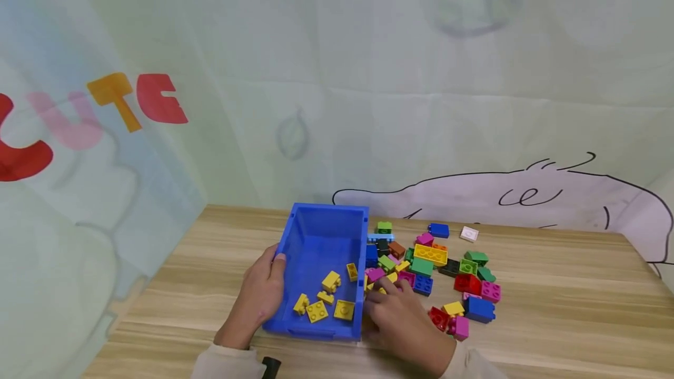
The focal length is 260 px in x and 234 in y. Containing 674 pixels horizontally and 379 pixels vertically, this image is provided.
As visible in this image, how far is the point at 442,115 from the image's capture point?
42.8 centimetres

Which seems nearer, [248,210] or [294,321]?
[294,321]

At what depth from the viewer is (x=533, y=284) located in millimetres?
502

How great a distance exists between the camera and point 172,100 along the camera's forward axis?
0.457 metres

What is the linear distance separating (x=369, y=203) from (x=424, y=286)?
0.219 metres

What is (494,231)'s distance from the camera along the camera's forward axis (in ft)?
1.958

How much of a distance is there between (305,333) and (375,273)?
0.163 meters

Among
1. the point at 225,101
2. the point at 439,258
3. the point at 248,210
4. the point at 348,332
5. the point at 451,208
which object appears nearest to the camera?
the point at 348,332

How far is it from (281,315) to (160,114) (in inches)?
17.77

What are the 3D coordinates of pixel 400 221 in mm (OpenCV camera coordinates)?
(129, 85, 621)

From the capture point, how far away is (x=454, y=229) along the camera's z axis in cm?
59.7

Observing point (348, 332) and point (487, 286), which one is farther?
point (487, 286)

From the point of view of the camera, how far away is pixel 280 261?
0.403m

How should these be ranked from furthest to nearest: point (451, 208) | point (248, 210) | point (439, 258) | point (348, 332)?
point (248, 210) > point (451, 208) > point (439, 258) > point (348, 332)

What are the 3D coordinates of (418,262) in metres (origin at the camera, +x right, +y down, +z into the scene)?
(0.139, 0.157, 0.504)

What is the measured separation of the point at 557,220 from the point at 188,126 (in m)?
0.804

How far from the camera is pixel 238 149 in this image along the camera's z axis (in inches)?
20.46

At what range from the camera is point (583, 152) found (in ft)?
1.469

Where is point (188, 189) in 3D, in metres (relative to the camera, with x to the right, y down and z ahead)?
(-0.355, -0.001, 0.574)

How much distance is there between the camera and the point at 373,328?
38.6cm

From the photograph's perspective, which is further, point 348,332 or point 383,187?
point 383,187

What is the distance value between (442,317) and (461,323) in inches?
1.16

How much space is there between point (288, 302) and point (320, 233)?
160mm
